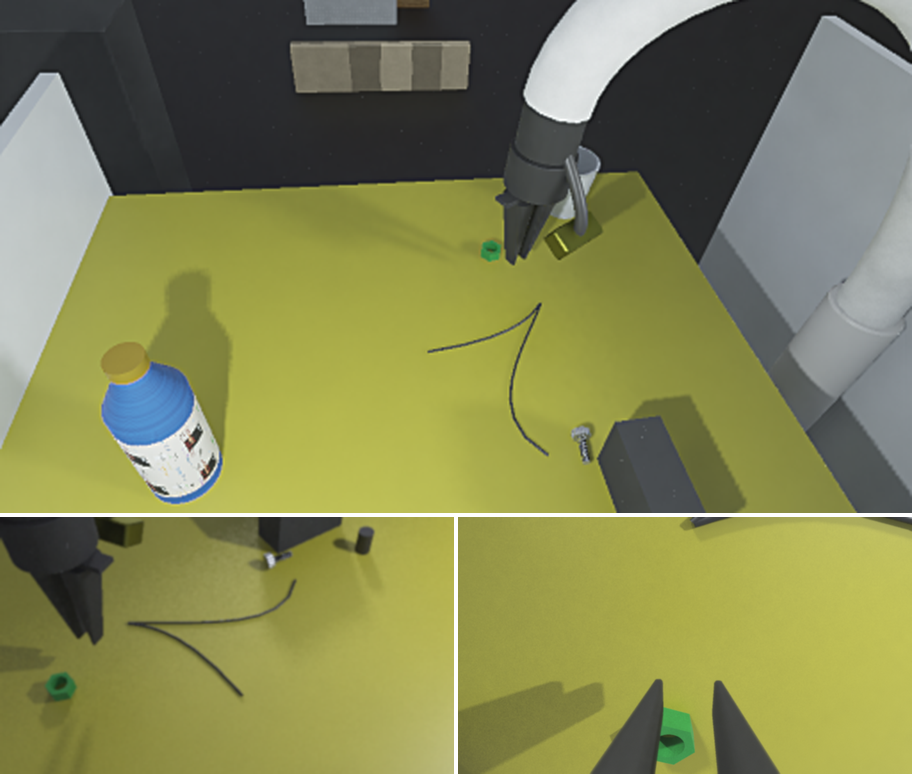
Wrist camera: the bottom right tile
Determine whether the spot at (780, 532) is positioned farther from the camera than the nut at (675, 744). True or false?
false
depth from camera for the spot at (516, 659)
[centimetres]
It's roughly 13.0 centimetres from the lens.
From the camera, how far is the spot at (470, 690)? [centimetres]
Estimated at 13.8 centimetres.
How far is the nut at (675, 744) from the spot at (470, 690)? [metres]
Best guess: 0.108 metres.
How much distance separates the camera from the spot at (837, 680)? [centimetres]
Depth: 14.2 centimetres.
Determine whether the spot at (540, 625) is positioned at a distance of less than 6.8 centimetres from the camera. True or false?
false
